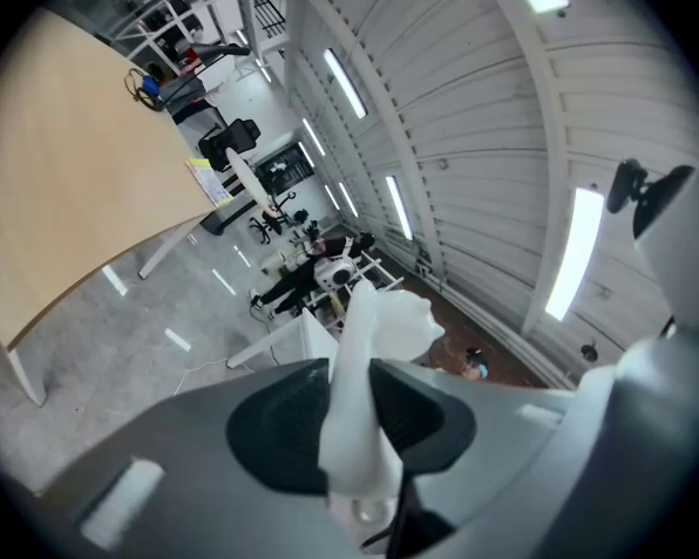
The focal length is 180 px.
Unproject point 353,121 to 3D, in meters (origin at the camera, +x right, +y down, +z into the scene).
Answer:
(0.086, -2.917, 2.591)

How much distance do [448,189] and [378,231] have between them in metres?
2.512

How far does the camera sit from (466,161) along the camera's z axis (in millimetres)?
1402

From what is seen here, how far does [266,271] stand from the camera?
8.233ft

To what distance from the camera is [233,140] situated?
172.5cm

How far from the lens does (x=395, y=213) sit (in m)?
3.596

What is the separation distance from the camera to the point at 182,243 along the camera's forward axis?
3.726 feet

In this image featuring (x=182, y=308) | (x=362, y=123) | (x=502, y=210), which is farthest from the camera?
(x=362, y=123)

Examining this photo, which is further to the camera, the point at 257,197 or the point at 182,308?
the point at 257,197

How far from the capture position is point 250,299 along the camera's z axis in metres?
1.759

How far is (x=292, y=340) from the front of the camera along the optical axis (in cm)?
213.7

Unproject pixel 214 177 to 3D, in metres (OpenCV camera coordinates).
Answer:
(-0.648, -0.485, 0.647)

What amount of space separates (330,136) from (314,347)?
4.982 metres

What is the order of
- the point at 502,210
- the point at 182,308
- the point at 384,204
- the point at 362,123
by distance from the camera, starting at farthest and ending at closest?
1. the point at 384,204
2. the point at 362,123
3. the point at 502,210
4. the point at 182,308

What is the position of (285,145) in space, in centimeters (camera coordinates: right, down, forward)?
(-171.6, -359.9, 390.6)

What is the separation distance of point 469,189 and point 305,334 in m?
2.118

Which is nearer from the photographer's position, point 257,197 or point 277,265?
point 257,197

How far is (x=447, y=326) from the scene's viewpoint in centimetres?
254.1

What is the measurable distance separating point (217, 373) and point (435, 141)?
9.392 ft

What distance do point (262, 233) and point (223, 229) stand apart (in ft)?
4.999

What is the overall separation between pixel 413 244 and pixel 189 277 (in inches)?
137.17

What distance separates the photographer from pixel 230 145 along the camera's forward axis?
1.747 m
